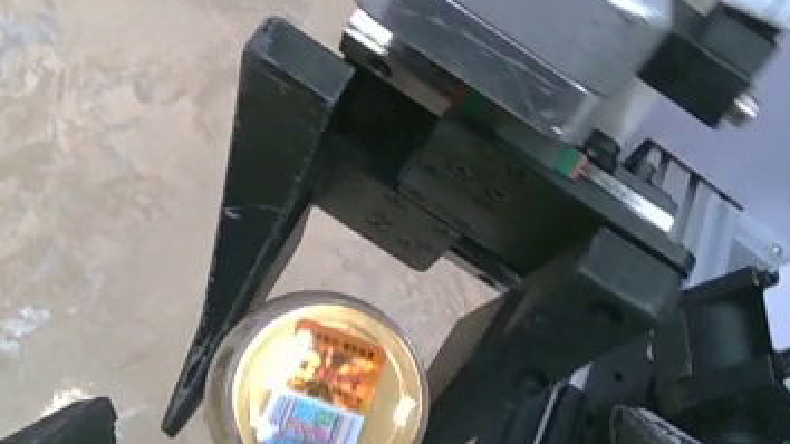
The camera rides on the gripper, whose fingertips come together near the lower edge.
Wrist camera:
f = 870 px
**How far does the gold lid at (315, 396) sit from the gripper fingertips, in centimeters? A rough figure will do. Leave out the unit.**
2

